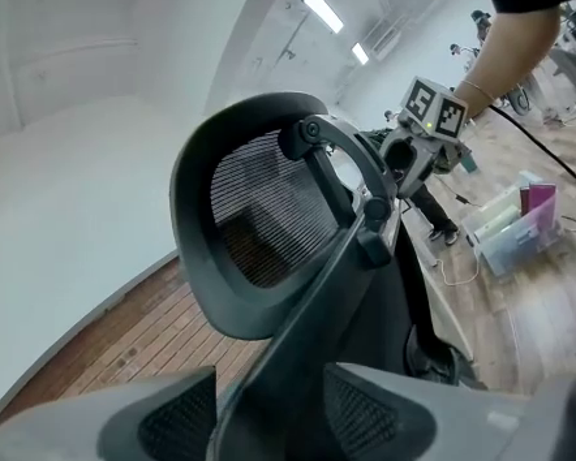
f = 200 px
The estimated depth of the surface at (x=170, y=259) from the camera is 870 millimeters.
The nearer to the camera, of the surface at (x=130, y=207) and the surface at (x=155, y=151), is the surface at (x=130, y=207).
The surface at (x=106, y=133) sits 963 millimeters from the camera.
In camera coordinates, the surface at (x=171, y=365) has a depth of 642 millimeters.
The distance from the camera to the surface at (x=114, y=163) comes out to 891 millimeters.
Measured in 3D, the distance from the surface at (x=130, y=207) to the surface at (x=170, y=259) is 345 millimeters.
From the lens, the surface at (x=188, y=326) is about 775 millimeters away.
